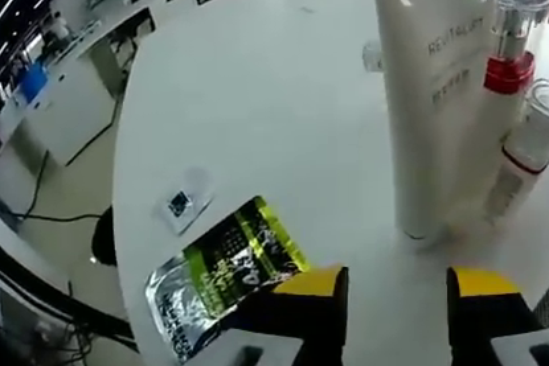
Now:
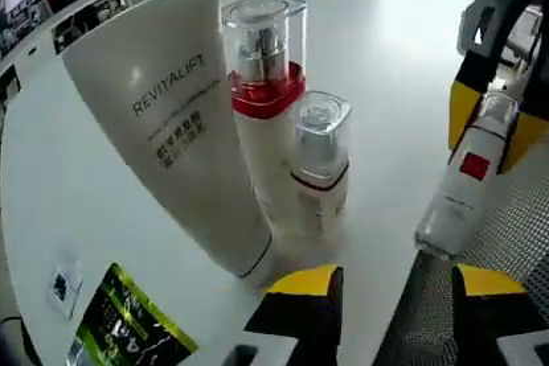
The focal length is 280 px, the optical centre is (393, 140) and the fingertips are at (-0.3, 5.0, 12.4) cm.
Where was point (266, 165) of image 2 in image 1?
[483, 138]
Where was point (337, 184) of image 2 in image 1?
[543, 171]
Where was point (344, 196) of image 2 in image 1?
[534, 186]
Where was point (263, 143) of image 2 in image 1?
[491, 116]
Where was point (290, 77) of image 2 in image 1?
[526, 61]
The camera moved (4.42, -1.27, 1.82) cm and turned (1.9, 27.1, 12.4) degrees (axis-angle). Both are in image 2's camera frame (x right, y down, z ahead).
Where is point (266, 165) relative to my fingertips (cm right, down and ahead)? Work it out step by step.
Same point in image 1: (483, 138)
Lens distortion: too large to triangulate
Depth by eye ≈ 14.3 cm
Right of the camera ≈ -7.0 cm
Down from the camera ≈ 1.4 cm
Offset = (right, down, depth) - fingertips = (-7.0, 1.4, 14.3) - (-0.3, 5.0, 12.4) = (-6.7, -3.6, 1.9) cm
Would closing now pinch that exact spot? no
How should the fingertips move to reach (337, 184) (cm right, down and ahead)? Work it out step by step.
Same point in image 1: (543, 171)
Lens distortion: too large to triangulate
Depth by eye ≈ 15.2 cm
Right of the camera = (x - centre x) · depth / focal length = (337 - 393) · 15.2 / 280 = -3.0 cm
Down from the camera = (y - centre y) · depth / focal length = (184 - 140) · 15.2 / 280 = 2.4 cm
Offset = (right, down, depth) - fingertips = (-3.0, 2.4, 15.2) - (-0.3, 5.0, 12.4) = (-2.7, -2.6, 2.8) cm
Would closing now pinch that exact spot? no
